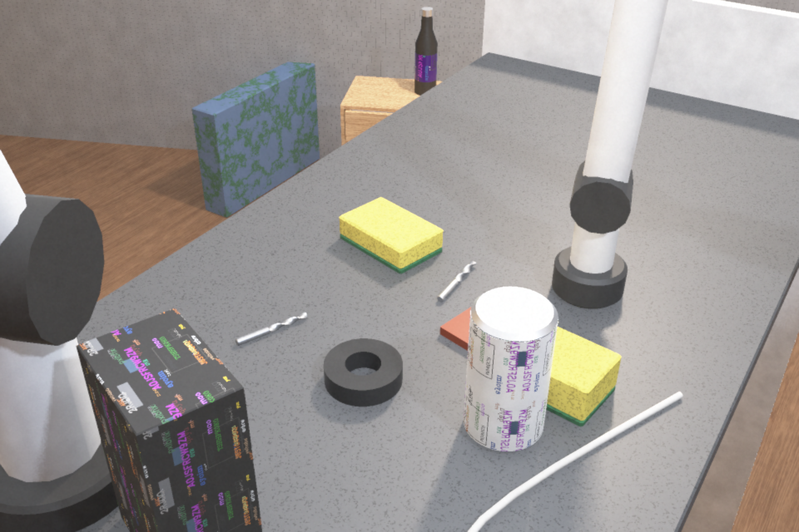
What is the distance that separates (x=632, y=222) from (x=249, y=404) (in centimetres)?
50.0

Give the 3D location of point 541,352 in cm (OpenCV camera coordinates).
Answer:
(10.5, 6.4, 63.5)

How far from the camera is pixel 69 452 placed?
0.615 meters

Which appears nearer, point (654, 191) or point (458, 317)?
point (458, 317)

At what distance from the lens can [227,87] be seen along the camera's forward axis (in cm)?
304.6

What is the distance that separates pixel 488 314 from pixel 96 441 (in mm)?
308

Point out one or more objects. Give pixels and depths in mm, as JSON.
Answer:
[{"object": "sponge", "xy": [391, 234], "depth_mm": 909}]

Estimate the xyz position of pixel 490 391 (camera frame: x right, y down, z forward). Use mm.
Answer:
(70, 96, 655)

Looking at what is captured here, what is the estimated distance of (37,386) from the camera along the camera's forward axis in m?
0.575

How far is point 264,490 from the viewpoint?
2.154ft

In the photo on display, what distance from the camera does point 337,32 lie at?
9.417ft

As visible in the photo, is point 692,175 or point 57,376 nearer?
point 57,376

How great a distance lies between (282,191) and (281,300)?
225 millimetres

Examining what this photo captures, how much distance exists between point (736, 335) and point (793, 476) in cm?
127.1

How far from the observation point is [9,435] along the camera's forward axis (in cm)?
59.1

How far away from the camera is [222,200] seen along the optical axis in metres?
2.764

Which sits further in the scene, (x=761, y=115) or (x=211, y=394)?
(x=761, y=115)

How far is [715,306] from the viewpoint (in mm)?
856
